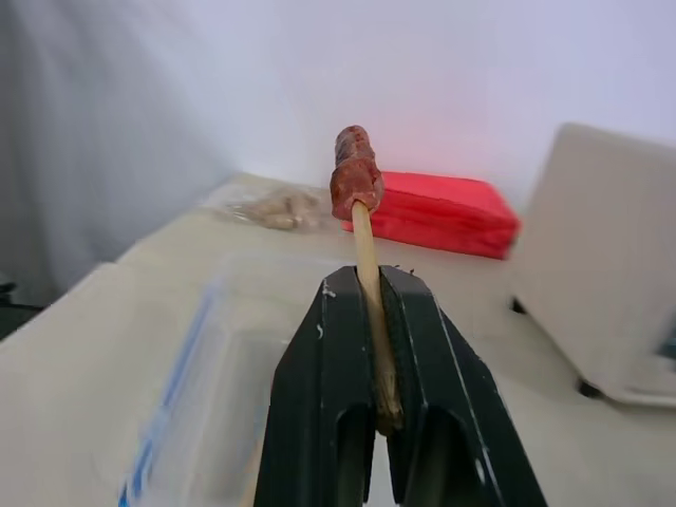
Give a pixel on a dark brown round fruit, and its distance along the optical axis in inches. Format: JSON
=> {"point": null, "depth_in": null}
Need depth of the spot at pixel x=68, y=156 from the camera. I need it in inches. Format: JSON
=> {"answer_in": 32.1}
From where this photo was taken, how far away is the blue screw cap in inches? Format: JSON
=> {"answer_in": null}
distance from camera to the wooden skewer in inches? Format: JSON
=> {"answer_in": 3.5}
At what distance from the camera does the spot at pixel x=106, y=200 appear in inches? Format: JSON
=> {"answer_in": 32.8}
